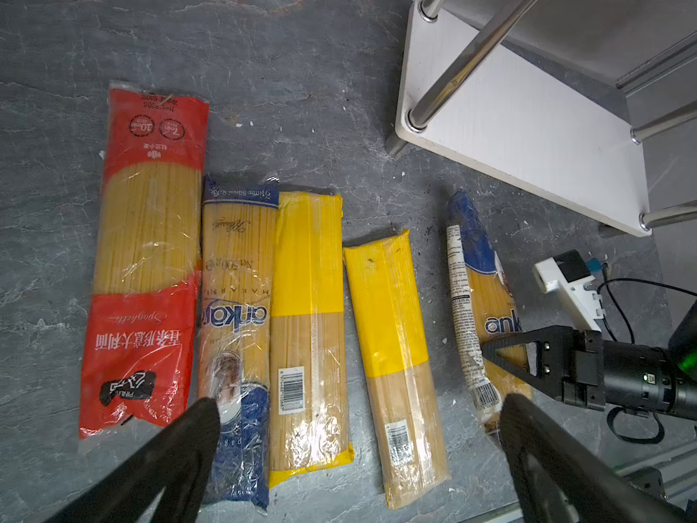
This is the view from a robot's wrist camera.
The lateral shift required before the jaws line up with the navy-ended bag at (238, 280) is 0.114 m to the left.
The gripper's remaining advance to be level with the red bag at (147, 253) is 0.166 m.
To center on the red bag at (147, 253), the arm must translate left.
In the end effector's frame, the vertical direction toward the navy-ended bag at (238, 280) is down.
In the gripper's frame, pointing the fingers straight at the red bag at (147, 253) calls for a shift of 0.182 m to the left and 0.030 m down.
